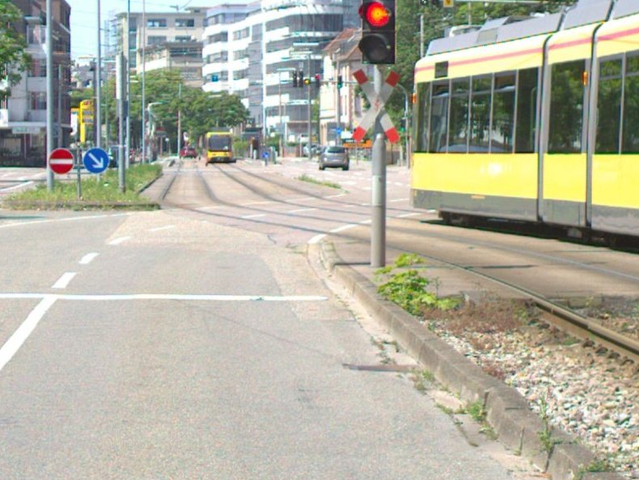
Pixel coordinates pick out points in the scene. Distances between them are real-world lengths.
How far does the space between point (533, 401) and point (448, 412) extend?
0.98 m

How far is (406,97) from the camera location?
101 ft

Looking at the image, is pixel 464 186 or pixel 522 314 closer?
pixel 522 314

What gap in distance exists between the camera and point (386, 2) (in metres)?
30.7

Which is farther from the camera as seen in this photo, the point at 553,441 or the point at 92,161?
the point at 92,161

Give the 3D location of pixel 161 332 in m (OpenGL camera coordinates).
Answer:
(-1.29, -0.75, -22.80)

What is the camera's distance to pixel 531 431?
14.9 m

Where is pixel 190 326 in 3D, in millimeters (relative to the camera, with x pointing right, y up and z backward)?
(-1090, -724, -23601)

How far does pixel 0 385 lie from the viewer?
17.6 metres

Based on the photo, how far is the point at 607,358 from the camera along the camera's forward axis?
20374 mm

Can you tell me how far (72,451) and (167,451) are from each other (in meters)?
0.47

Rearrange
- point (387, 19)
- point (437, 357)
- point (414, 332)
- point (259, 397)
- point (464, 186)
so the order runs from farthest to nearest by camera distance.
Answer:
point (464, 186), point (387, 19), point (414, 332), point (437, 357), point (259, 397)

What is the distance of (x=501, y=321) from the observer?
22.8 metres

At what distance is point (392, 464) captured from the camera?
1365 centimetres

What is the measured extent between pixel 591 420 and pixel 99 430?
2745mm

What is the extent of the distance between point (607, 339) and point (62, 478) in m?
9.43

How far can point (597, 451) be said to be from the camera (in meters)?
13.4

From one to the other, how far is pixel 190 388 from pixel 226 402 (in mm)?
959

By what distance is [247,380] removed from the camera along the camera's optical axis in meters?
18.5

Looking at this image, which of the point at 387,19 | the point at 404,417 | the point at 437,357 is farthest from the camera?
the point at 387,19

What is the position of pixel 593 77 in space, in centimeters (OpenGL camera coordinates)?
(391, 229, -3986)

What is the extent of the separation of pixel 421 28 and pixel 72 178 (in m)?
36.1

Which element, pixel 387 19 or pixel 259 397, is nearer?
pixel 259 397
